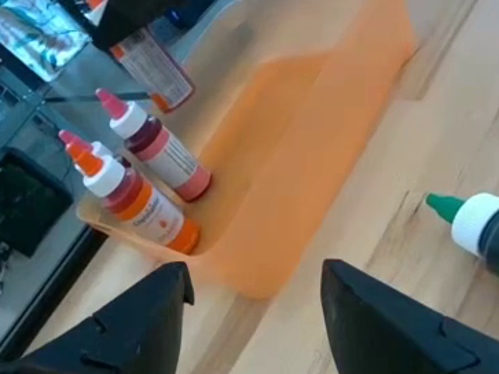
I'd like the distance from the camera to the orange-tipped bottle at pixel (143, 208).
Answer:
approx. 311 mm
How broad is the orange-tipped bottle at pixel (143, 208)?
Answer:
approx. 33 mm
Length of the orange-tipped bottle at pixel (143, 208) (longest side)?
Answer:
approx. 116 mm
